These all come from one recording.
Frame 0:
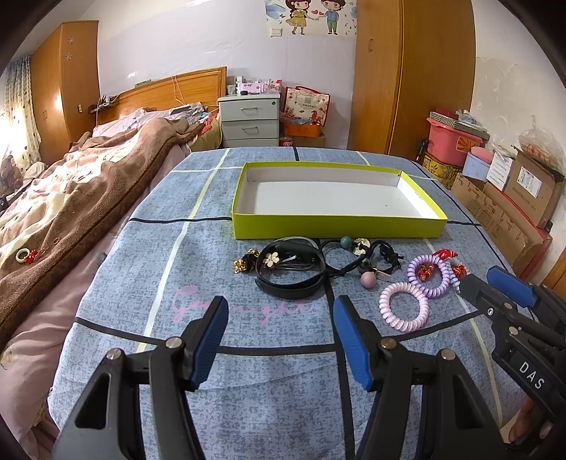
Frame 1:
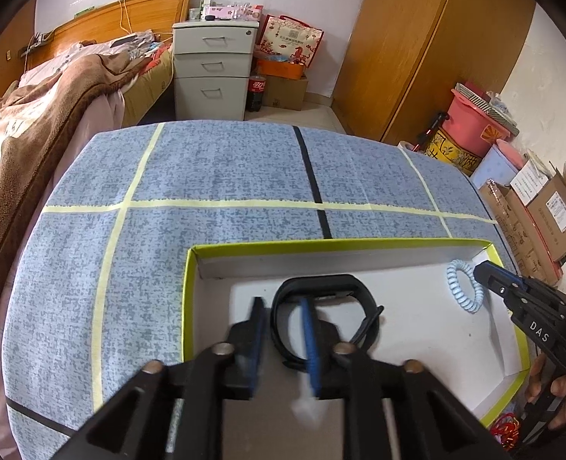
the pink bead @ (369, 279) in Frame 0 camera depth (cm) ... 18.7
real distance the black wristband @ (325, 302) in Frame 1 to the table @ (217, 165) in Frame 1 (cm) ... 14.3
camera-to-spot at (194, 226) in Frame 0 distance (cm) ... 25.0
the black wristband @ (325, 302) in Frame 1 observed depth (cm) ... 13.8
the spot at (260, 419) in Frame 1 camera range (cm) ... 9.0
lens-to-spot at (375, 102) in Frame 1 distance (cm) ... 95.6
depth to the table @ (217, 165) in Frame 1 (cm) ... 19.4
